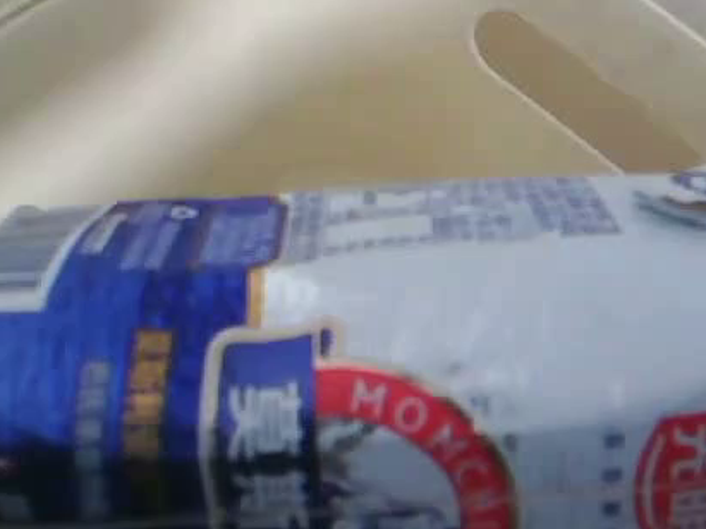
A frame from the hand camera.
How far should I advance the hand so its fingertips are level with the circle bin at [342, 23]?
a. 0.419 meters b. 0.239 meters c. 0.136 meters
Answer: c
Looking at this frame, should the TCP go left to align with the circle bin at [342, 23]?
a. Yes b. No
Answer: a
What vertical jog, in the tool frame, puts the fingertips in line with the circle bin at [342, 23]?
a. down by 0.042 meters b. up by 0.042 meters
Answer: b
